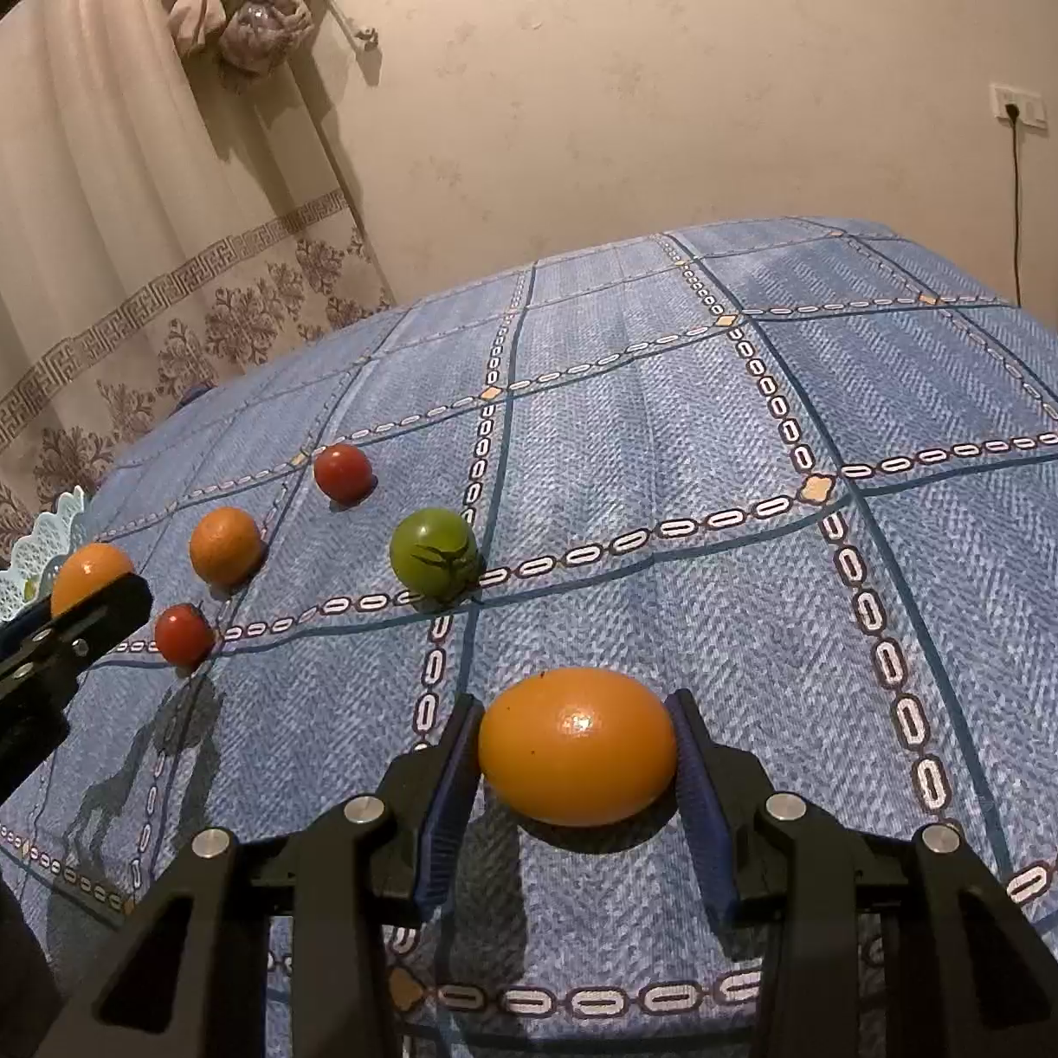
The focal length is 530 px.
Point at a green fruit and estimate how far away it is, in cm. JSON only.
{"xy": [432, 545], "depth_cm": 16.4}
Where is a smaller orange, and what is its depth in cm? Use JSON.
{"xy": [225, 541], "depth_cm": 20.8}
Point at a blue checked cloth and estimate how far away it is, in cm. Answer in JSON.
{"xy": [783, 470], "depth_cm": 16.9}
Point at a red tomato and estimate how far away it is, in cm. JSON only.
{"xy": [182, 630], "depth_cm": 18.3}
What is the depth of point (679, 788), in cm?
10.2
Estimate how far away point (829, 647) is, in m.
0.124
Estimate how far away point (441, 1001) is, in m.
0.091
